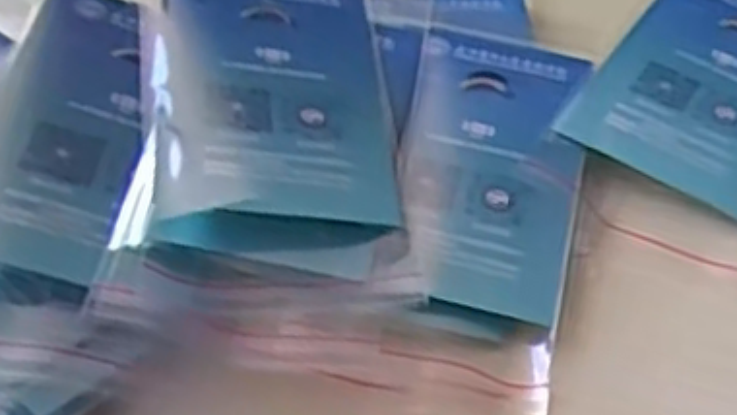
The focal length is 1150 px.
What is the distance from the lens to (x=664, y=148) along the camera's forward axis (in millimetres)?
430

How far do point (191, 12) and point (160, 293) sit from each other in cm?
12.3

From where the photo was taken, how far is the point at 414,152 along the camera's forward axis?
1.379 ft

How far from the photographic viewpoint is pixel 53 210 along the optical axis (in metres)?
0.390

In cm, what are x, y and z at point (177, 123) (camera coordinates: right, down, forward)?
(-6.4, -2.9, 39.8)

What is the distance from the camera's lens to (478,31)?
1.584 feet

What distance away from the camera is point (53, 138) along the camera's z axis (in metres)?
0.406

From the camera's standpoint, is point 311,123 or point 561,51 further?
point 561,51

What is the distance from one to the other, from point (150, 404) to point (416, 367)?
0.289ft

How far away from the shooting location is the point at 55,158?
39.9 centimetres

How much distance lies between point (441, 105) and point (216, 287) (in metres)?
0.118

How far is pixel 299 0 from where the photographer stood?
468mm

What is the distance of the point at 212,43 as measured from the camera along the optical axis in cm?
43.1

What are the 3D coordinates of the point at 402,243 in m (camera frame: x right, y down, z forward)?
(0.012, 0.012, 0.394)

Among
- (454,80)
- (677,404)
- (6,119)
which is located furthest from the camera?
(454,80)

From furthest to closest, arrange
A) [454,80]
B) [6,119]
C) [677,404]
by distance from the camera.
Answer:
[454,80] > [6,119] > [677,404]

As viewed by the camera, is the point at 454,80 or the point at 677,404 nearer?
the point at 677,404

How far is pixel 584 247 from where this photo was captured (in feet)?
1.333

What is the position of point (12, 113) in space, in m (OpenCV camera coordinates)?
(-0.120, -0.032, 0.406)

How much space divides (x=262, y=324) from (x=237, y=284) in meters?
0.020

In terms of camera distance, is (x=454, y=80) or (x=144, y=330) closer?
(x=144, y=330)

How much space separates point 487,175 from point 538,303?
5.6 cm

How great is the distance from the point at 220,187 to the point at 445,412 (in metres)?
0.104
